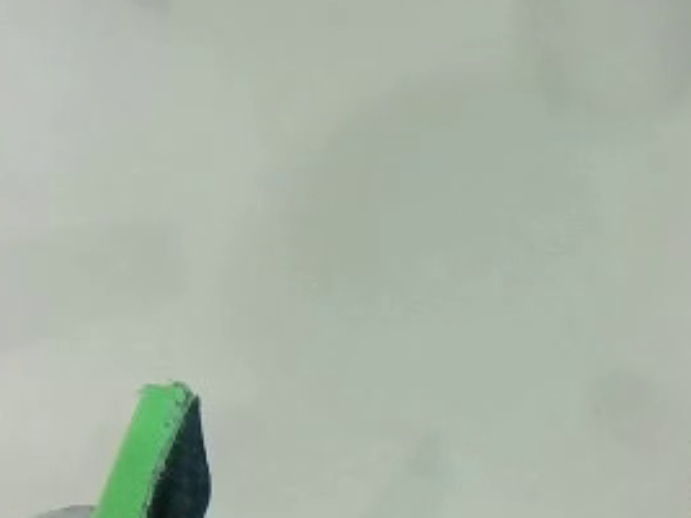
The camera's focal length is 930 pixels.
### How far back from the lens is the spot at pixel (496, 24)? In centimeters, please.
~21.4 centimetres

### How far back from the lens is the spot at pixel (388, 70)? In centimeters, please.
~21.8 centimetres

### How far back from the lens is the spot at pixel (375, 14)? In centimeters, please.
~21.2 centimetres

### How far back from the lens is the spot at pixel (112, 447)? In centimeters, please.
~25.9 centimetres

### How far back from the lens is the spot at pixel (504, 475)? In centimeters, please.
~26.9 centimetres

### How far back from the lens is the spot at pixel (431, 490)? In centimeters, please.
~27.0 centimetres

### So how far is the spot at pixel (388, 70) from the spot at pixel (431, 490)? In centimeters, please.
~12.6 centimetres

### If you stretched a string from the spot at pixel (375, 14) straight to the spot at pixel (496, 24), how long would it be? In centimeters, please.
~2.9 centimetres

